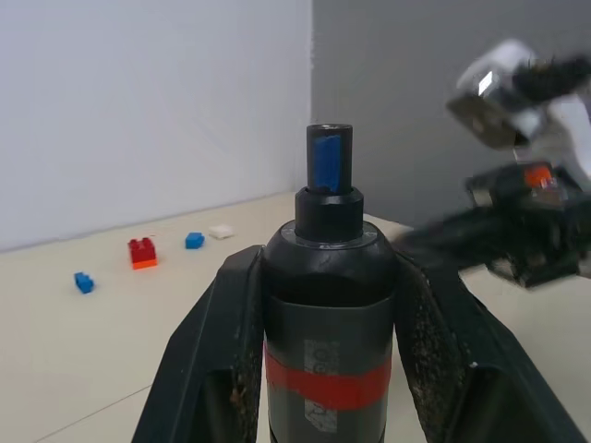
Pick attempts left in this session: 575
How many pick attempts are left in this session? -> There are 575 pick attempts left in this session.
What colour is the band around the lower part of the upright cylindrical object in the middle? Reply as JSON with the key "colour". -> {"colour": "red"}
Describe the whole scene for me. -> A gripper with dark fingers holds an upright cylindrical object in front of a pale tabletop. A few small red, blue and white pieces lie on the table, with a light wall and a grey wall behind. Blurry machinery that looks like another robot arm is at the right.
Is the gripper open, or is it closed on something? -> The gripper is closed on an object between its fingers.
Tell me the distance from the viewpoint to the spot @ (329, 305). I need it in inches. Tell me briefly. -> Around 3.1 in.
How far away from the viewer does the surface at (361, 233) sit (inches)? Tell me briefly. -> Maybe 3.5 in.
